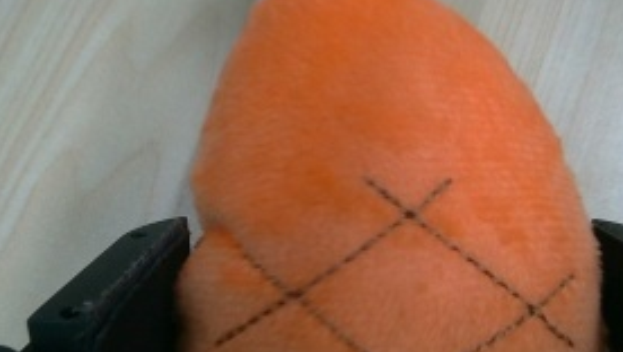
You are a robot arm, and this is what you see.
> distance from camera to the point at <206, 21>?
~5.5 in.
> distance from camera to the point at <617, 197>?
~4.6 in.
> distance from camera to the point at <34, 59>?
~5.7 in.
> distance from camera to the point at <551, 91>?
~4.9 in.
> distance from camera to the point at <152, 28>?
~5.6 in.
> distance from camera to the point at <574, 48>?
~5.0 in.
